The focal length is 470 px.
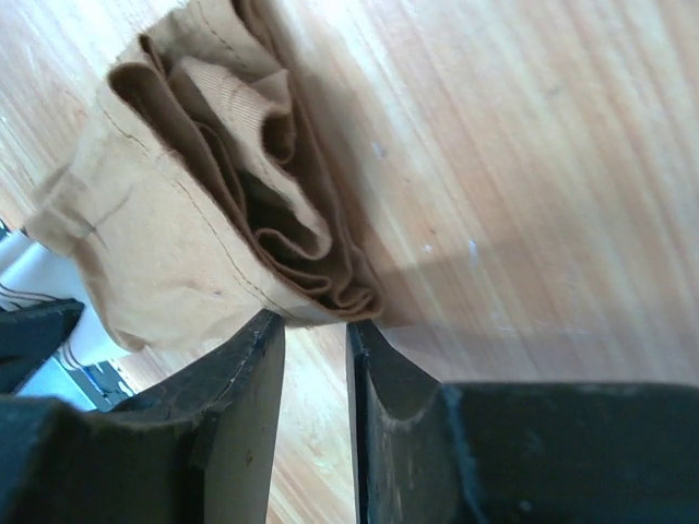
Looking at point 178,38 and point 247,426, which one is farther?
point 178,38

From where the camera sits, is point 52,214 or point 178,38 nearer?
point 178,38

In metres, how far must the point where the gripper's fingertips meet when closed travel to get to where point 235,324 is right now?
0.032

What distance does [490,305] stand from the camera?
120 mm

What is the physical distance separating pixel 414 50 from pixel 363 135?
2.4 cm

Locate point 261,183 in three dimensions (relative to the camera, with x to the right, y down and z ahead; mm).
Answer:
(-24, -21, 124)

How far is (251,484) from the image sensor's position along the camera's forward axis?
0.094 m

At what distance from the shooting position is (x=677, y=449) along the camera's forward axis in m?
0.032

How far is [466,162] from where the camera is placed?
10.2cm

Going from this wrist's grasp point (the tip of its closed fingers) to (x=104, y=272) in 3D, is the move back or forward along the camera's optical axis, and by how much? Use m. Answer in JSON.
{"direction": "forward", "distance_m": 0.052}

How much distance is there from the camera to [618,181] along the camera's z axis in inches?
3.48

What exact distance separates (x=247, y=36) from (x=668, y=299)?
0.108 meters

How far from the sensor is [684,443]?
1.26 inches

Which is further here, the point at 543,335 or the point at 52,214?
the point at 52,214

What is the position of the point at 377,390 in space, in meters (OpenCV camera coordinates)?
(0.005, 0.022, 0.081)

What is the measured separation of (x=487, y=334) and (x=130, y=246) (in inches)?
5.25

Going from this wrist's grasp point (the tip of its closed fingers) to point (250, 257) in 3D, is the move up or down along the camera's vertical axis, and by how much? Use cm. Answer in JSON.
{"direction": "up", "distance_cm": 1.8}

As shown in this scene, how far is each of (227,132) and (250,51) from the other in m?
0.021

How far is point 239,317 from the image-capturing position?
0.158m

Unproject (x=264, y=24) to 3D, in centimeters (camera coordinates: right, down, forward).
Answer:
(-2.0, -5.7, 11.0)

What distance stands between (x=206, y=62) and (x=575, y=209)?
3.68 inches

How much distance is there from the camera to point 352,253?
0.133 metres

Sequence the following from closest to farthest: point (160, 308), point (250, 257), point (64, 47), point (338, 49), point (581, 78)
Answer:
point (581, 78), point (338, 49), point (250, 257), point (64, 47), point (160, 308)

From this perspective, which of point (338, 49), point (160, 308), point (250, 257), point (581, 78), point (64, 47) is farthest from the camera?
point (160, 308)

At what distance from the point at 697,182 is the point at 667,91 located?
17 millimetres

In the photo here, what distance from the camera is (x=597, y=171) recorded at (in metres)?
0.089

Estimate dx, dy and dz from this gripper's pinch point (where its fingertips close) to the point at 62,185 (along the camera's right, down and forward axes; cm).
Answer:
(-10.2, -4.7, 3.0)
